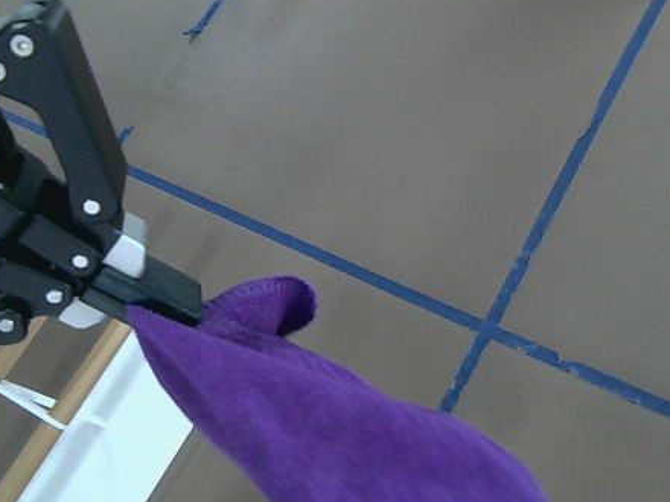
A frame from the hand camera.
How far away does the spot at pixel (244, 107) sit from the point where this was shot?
Depth: 647 millimetres.
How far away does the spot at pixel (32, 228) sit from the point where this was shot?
Depth: 211 millimetres.
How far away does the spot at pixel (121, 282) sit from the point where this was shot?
Depth: 225 millimetres.
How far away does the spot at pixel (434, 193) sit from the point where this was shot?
Depth: 544 millimetres.
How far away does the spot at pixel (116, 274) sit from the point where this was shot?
Depth: 224 millimetres.
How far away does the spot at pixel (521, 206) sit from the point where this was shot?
Depth: 517 millimetres.
